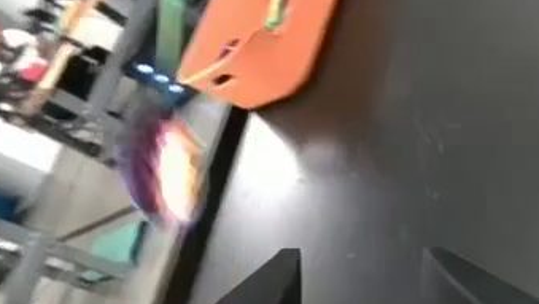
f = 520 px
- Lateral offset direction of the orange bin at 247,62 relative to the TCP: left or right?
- Left
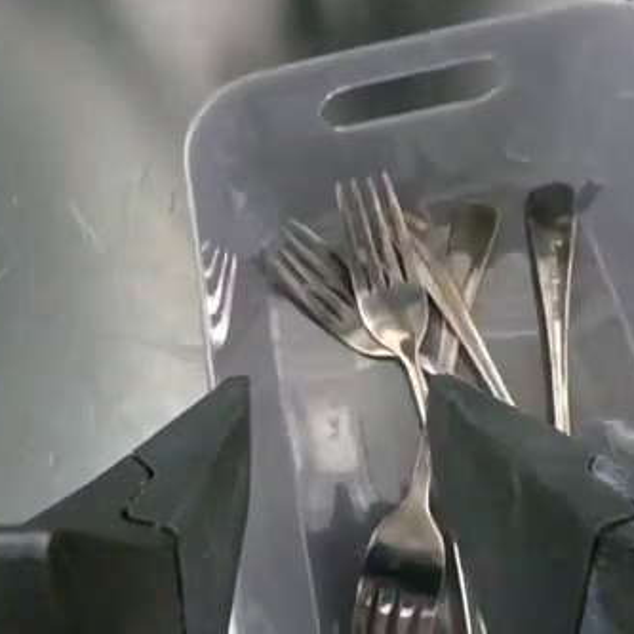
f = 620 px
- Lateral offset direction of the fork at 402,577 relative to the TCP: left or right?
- Right
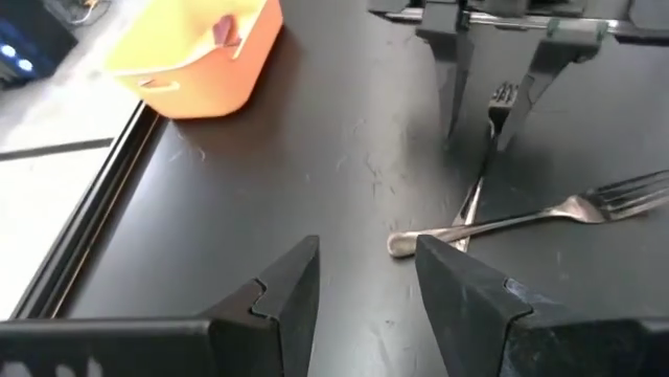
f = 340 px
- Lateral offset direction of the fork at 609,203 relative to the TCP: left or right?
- Right
